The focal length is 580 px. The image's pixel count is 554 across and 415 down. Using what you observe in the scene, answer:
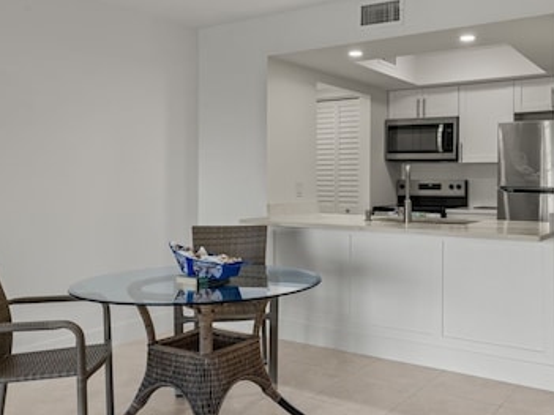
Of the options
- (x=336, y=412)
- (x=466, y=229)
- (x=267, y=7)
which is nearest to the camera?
(x=336, y=412)

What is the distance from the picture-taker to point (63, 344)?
399 centimetres

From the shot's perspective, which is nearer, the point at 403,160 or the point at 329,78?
the point at 329,78

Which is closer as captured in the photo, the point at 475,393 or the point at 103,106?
the point at 475,393

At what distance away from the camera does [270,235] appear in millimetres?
4331

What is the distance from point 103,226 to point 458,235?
7.99 feet

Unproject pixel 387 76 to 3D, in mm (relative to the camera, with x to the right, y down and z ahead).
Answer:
(1048, -1239, 5320)

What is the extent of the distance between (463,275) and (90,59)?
2870 mm

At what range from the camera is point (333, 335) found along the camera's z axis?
13.3ft

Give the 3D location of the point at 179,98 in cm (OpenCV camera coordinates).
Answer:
(-76, -87, 469)

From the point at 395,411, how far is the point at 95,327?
88.3 inches

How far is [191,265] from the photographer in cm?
264

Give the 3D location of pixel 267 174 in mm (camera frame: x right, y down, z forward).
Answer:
(-60, -256, 4433)

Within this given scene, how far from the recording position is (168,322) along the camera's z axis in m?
4.71

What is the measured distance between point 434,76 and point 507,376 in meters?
3.40

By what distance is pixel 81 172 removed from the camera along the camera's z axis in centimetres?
407

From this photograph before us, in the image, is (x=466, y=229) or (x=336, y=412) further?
(x=466, y=229)

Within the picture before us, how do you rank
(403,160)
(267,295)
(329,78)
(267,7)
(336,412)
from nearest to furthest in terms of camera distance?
(267,295), (336,412), (267,7), (329,78), (403,160)

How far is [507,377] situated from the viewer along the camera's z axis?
3.25 meters

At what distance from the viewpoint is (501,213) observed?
471cm

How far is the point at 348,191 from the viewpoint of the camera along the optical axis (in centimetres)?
594

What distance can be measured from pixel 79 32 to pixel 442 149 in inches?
136

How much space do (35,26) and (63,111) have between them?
1.80 ft
